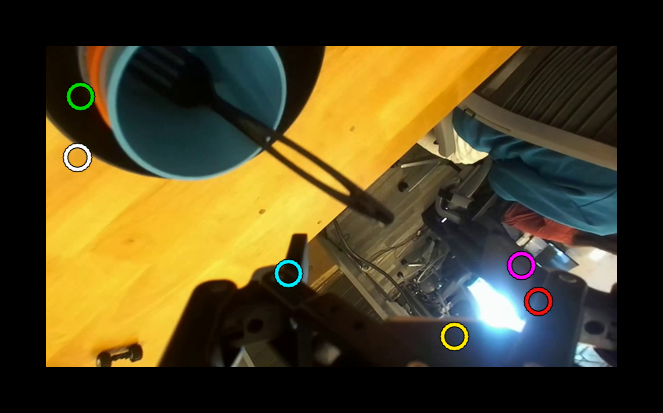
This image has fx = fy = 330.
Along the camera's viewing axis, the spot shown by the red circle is 94 mm out.
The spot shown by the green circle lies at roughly 203 mm from the camera.
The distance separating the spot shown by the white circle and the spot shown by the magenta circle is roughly 293 mm.
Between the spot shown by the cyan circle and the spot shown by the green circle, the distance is 190 mm.
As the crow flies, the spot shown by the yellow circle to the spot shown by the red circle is 28 mm.
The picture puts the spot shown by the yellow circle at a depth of 89 mm.
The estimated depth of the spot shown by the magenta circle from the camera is 128 mm.
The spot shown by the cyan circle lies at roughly 117 mm from the camera.
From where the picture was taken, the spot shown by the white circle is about 242 mm away.
